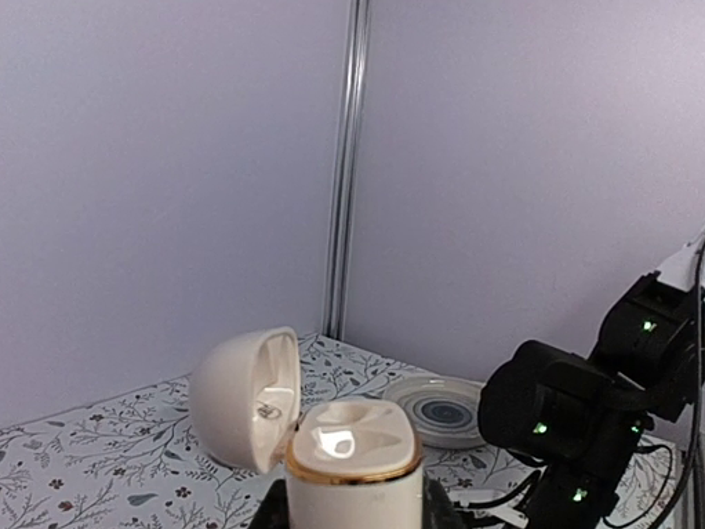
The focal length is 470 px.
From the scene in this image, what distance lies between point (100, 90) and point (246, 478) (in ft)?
1.62

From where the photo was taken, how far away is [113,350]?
591mm

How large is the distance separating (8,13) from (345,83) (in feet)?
2.06

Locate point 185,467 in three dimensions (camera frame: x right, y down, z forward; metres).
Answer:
(-0.189, 0.230, 0.477)

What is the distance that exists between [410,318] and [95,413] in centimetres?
57.1

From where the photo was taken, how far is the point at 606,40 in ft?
2.00

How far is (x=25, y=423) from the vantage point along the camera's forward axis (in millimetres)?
486

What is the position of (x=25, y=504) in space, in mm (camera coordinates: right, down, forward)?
(-330, 243, 353)

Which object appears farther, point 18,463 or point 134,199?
point 134,199

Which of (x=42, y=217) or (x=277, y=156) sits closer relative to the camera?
(x=42, y=217)

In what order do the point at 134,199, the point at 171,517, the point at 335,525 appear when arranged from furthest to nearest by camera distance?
1. the point at 134,199
2. the point at 171,517
3. the point at 335,525

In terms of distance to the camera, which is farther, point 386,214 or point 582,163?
point 386,214

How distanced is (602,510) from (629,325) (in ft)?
0.42

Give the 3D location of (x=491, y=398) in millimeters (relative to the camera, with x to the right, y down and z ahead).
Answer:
(89, 86, 285)

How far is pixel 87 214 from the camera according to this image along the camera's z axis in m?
0.53

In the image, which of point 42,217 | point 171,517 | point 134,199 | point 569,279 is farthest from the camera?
point 569,279

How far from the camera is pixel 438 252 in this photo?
32.81 inches

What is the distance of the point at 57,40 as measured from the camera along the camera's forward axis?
439 millimetres

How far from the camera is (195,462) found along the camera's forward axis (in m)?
0.49

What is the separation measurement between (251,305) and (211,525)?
1.462 ft

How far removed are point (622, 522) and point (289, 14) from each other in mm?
881

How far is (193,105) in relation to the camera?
0.62 m

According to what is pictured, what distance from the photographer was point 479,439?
0.56 m
